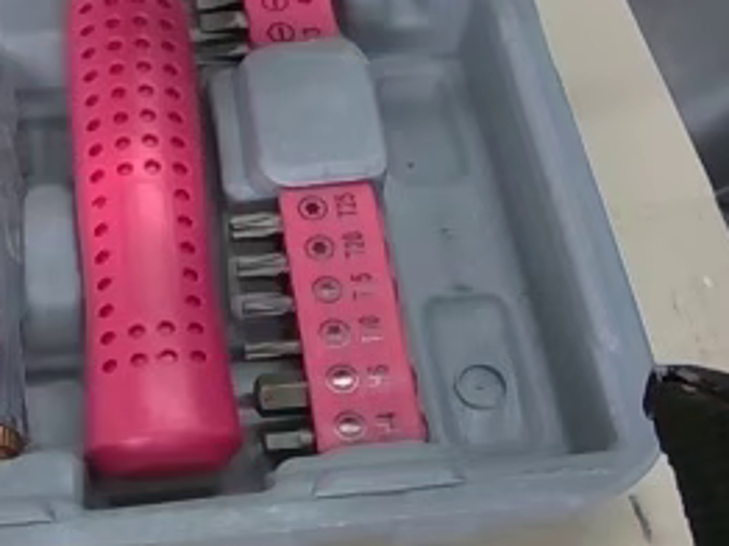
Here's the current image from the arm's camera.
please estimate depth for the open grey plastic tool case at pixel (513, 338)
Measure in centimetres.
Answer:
approximately 18.5 centimetres
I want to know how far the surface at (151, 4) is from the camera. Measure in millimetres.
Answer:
approximately 195 millimetres
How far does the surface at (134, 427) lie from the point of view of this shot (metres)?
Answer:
approximately 0.158 metres
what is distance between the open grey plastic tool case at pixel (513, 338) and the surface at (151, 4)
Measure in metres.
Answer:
approximately 0.086 metres
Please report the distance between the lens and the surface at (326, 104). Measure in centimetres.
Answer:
approximately 19.3 centimetres
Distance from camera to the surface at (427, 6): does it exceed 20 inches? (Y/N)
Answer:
N
